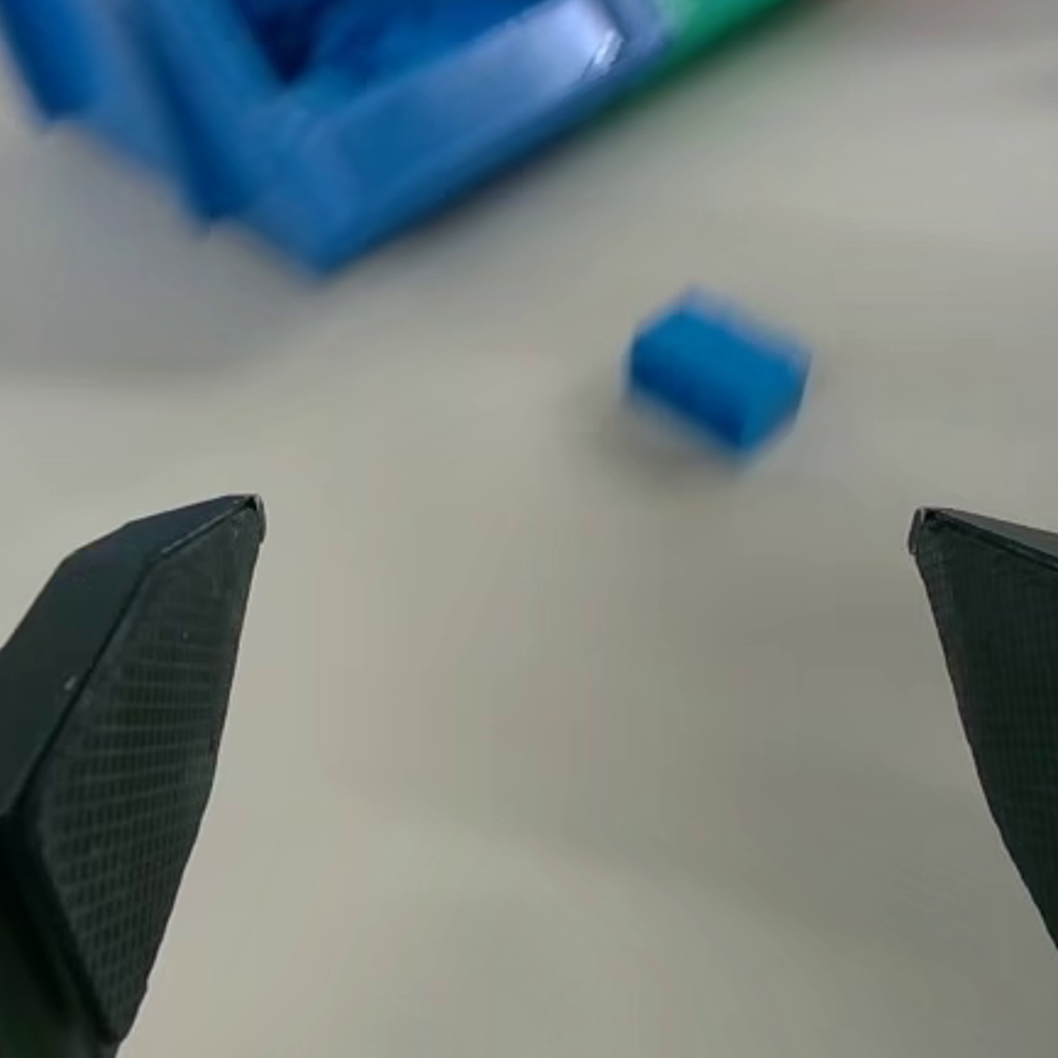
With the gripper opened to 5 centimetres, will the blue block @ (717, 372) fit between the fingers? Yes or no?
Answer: Yes.
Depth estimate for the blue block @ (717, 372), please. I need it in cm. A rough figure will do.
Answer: 19
